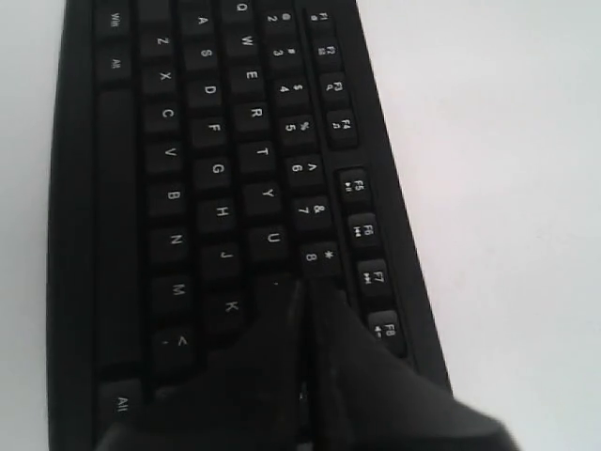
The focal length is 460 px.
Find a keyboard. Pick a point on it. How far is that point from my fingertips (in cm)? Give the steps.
Where the fingertips would meet: pixel (305, 337), depth ≈ 12.0 cm
Keyboard: pixel (223, 171), depth ≈ 19.2 cm
Forward = object depth - fingertip depth = 19.2 - 12.0 = 7.2 cm
Right of the fingertips ≈ -3.3 cm
Down from the fingertips ≈ -4.9 cm
Total distance = sqrt(forward^2 + right^2 + down^2) = sqrt(7.2^2 + (-3.3)^2 + (-4.9)^2) = 9.3 cm
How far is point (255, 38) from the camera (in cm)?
21.5
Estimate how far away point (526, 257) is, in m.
0.201
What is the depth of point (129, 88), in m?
0.206
